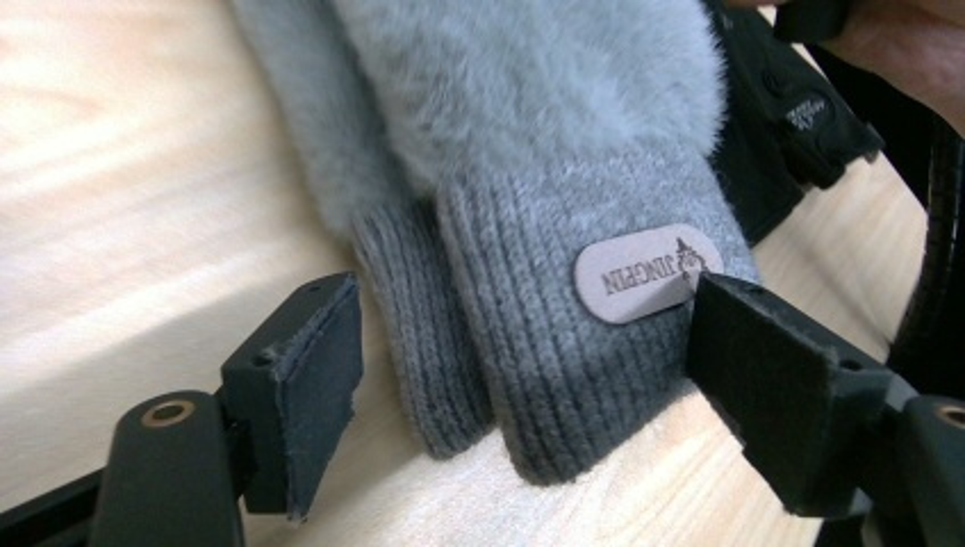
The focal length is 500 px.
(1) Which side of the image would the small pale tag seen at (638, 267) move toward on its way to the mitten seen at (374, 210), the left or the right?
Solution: left
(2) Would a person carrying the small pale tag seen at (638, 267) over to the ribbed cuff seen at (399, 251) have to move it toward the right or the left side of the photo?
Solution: left
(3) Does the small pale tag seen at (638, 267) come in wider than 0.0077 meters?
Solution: Yep
